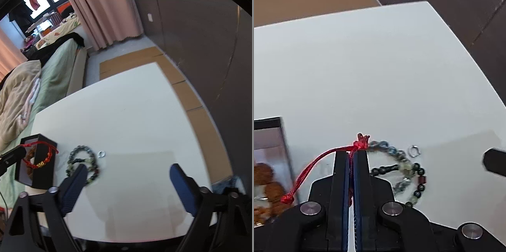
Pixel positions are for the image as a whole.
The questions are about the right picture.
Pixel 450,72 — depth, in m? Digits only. 0.327
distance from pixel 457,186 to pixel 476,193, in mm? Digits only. 26
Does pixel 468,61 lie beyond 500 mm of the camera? no
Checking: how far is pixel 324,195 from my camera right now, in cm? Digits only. 9.5
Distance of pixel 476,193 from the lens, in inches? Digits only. 10.4
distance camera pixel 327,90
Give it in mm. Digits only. 263
